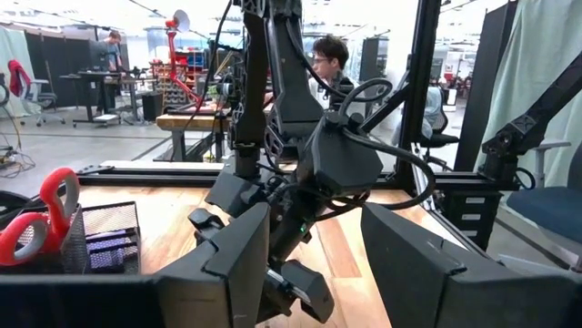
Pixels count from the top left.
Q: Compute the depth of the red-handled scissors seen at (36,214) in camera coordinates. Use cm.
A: Close to 22.5 centimeters.
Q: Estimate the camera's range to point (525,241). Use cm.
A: It's 205.8 centimeters away.
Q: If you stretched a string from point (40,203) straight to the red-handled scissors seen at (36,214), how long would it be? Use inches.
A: About 15.6 inches, straight-line.
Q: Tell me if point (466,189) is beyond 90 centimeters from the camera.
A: No
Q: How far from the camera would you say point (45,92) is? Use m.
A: The depth is 4.655 meters.
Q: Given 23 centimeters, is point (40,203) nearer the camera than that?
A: No
